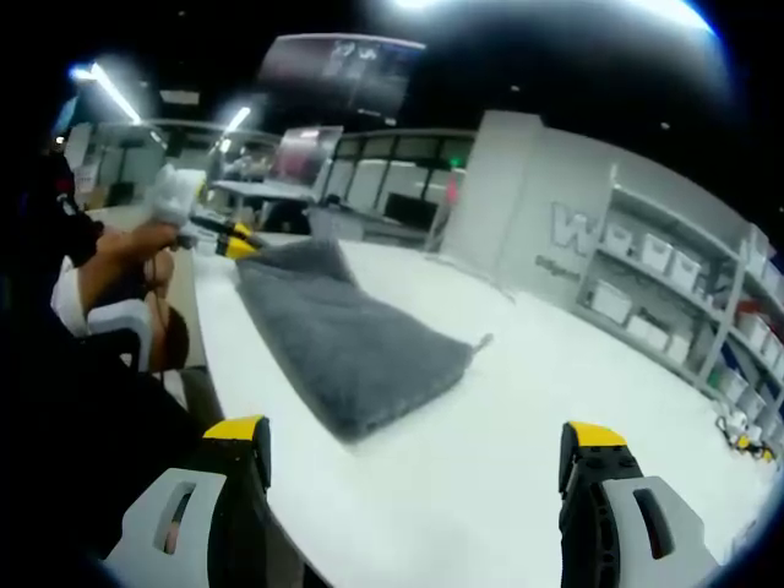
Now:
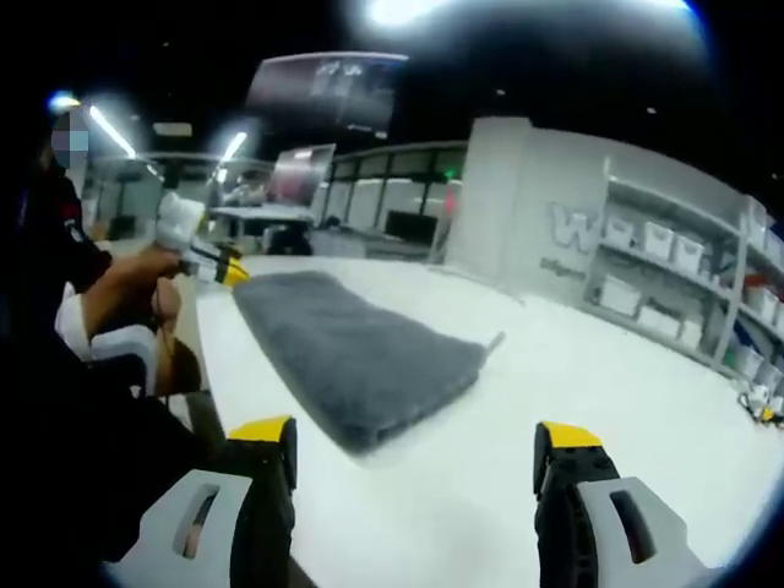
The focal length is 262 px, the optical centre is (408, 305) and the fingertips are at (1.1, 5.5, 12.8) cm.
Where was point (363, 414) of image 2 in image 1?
[354, 406]
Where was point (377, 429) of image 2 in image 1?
[366, 422]
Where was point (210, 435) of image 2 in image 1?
[203, 416]
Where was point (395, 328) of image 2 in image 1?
[389, 321]
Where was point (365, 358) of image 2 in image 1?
[359, 349]
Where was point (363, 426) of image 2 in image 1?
[353, 418]
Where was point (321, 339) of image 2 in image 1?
[318, 328]
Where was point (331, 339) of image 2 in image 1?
[327, 328]
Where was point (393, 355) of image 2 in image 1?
[386, 349]
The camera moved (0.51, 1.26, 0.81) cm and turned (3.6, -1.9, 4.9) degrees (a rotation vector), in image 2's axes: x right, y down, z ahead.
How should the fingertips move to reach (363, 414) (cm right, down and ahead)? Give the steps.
In image 1: (354, 406)
Lens distortion: small
Corrected for the turn = (354, 406) rotated by (-3.6, 1.9, -4.9) degrees = (371, 429)
Disparity in y = 429 - 414 = 15 px
Pixels from centre = 429 - 305 = 124 px
Depth = (focal length * move down - pixels from centre * move ahead) / disparity = (262 * 1.26 - 124 * 0.81) / 15 = (330.12 - 100.44) / 15 = 229.68 / 15 = 15.3 cm
Right of the camera: about -2.8 cm
Down from the camera: about 6.9 cm
Offset = (right, down, depth) - fingertips = (-2.8, 6.9, 15.3) - (1.1, 5.5, 12.8) = (-3.9, 1.4, 2.5) cm
Is that point where the fingertips would close? no
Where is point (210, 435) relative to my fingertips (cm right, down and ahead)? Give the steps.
In image 1: (203, 416)
Lens distortion: too large to triangulate
Estimated depth: about 20.6 cm
Right of the camera: about -22.8 cm
Down from the camera: about 15.0 cm
Offset = (right, down, depth) - fingertips = (-22.8, 15.0, 20.6) - (1.1, 5.5, 12.8) = (-23.9, 9.5, 7.8) cm
Is that point where the fingertips would close? no
